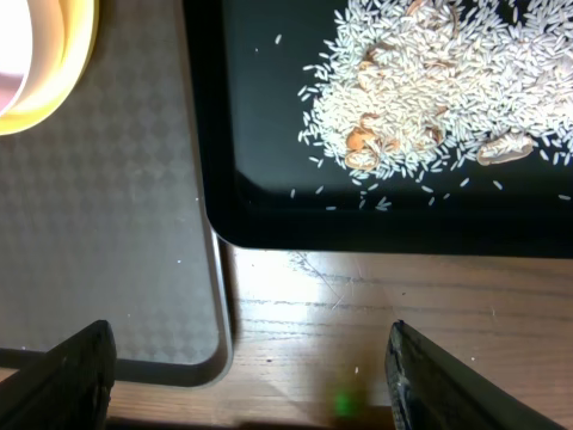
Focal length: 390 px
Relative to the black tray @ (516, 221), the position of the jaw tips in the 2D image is lower.
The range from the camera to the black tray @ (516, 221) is 9.0 inches.
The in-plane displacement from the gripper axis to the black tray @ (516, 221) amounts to 6.3 inches right and 1.1 inches down.
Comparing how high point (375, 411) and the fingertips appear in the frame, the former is lower.
